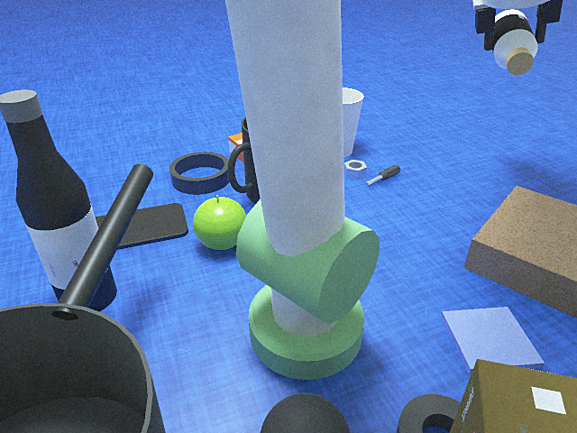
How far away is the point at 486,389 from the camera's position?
223 mm

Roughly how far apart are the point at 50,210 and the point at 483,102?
2.908ft

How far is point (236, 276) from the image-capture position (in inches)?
20.94

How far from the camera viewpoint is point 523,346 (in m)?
0.437

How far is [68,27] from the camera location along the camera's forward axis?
1.555 metres

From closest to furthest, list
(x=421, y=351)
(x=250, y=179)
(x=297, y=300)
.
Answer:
1. (x=297, y=300)
2. (x=421, y=351)
3. (x=250, y=179)

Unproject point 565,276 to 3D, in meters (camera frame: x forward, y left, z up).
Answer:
(0.464, -0.284, -0.062)

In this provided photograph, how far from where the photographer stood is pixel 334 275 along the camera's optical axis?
13.73 inches

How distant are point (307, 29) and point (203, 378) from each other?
0.319 m

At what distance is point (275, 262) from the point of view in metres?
0.368

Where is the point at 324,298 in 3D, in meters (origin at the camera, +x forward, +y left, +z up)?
(0.351, -0.028, -0.063)

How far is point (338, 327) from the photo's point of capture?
42.4 cm

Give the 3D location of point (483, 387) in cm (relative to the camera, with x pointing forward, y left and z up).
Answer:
(22.4, -9.7, -8.5)

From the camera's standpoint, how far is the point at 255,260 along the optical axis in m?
0.384

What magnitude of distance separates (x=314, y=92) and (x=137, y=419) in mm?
306

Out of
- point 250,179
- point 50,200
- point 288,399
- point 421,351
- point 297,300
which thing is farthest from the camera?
point 250,179

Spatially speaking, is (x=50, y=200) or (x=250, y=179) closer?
(x=50, y=200)

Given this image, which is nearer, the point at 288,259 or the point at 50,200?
the point at 288,259

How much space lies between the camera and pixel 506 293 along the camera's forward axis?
1.663 ft

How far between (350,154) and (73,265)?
0.487 m

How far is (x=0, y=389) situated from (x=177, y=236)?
0.867 ft

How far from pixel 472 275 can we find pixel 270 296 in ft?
0.810
